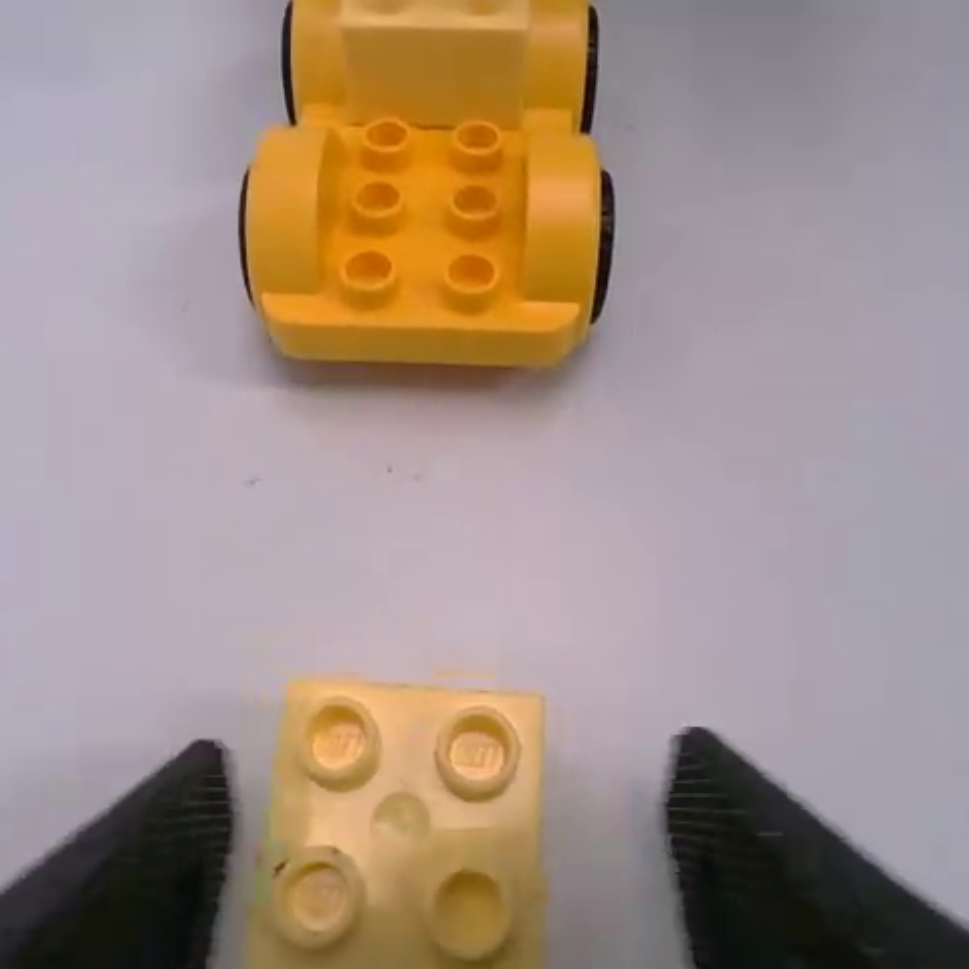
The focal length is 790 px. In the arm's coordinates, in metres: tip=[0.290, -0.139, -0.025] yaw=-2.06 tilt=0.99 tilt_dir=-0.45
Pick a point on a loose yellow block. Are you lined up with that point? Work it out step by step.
Loose yellow block: pixel (402, 818)
Where the gripper would land, going straight down: (453, 778)
Offset right in the image ≈ -0.005 m
Offset up in the image ≈ -0.005 m
Image right, in the arm's axes = (cos(yaw), sin(yaw)) = (cos(-2.06), sin(-2.06)) = (-0.470, -0.883)
Image up, in the arm's axes = (-sin(yaw), cos(yaw)) = (0.883, -0.470)
Move = offset right · image right + offset up · image up = -0.005 · (-0.470, -0.883) + (-0.005) · (0.883, -0.470) = (-0.002, 0.007) m
Goal = tip + move = (0.290, -0.139) + (-0.002, 0.007) = (0.288, -0.132) m
Length of the move = √((-0.002)² + 0.007²) = 0.007 m
Lined up (within 0.02 m)? 0.007 < 0.02, so yes
